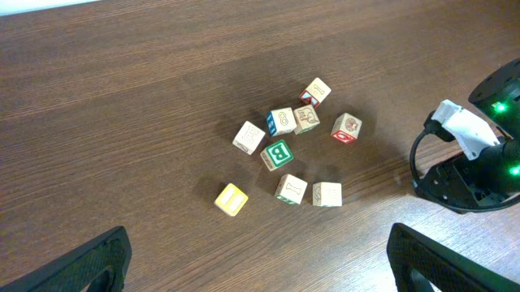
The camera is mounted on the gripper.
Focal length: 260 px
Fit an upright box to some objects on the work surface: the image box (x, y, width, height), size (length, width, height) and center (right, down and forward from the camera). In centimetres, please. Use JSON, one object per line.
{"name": "wooden alphabet block", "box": [275, 174, 33, 30], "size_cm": [3.3, 3.3, 3.1], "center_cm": [3.8, 6.0, 35.6]}
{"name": "wooden alphabet block", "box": [232, 121, 33, 34], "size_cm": [3.5, 3.1, 3.1], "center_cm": [-1.7, -0.8, 36.1]}
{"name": "wooden alphabet block", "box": [261, 140, 32, 31], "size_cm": [3.4, 3.1, 3.1], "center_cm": [2.1, 1.5, 36.4]}
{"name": "wooden alphabet block", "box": [313, 182, 29, 25], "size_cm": [3.2, 3.0, 3.0], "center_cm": [9.0, 6.8, 36.6]}
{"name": "wooden alphabet block", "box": [266, 107, 31, 29], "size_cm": [3.5, 3.3, 3.1], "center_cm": [2.8, -3.1, 37.8]}
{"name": "wooden alphabet block", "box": [293, 105, 27, 30], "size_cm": [3.5, 3.2, 3.1], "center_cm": [6.3, -3.5, 38.7]}
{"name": "wooden alphabet block", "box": [331, 114, 31, 30], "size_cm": [3.6, 3.3, 3.1], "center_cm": [12.8, -2.5, 40.0]}
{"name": "wooden alphabet block", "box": [300, 78, 32, 30], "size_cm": [3.6, 3.0, 3.2], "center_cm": [8.1, -7.7, 40.3]}

